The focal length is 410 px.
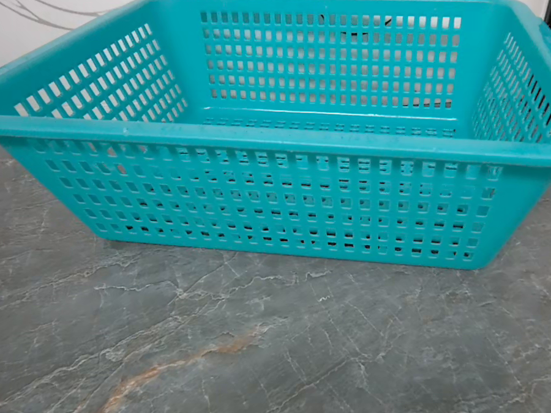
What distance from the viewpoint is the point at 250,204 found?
0.248 metres

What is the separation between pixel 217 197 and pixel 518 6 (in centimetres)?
28.7

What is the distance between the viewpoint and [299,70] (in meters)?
0.421

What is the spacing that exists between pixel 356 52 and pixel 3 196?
0.328 meters

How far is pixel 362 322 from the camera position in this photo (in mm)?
237

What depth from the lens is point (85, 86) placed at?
0.342 meters

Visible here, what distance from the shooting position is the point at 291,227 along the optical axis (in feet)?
0.839

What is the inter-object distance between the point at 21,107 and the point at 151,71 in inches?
5.44

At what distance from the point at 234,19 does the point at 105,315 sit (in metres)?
0.280

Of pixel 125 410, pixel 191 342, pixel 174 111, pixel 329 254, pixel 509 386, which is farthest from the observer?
pixel 174 111

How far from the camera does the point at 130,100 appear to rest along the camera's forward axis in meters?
0.383

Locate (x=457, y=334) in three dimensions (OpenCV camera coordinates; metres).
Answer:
(0.105, 0.069, 0.219)

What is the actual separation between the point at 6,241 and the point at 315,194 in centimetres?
24.6

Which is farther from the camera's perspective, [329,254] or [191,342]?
[329,254]

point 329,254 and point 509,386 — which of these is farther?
point 329,254

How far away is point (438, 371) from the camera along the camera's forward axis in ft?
0.675

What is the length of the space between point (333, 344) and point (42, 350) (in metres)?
0.166

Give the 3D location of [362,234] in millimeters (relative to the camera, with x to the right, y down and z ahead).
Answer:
(55, 16, 245)

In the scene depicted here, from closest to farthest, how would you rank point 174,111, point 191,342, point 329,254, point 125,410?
point 125,410 → point 191,342 → point 329,254 → point 174,111

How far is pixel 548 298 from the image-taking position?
0.743ft

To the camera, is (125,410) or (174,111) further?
(174,111)

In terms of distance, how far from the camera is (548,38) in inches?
10.06

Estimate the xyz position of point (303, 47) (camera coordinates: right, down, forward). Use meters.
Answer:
(0.031, -0.145, 0.409)
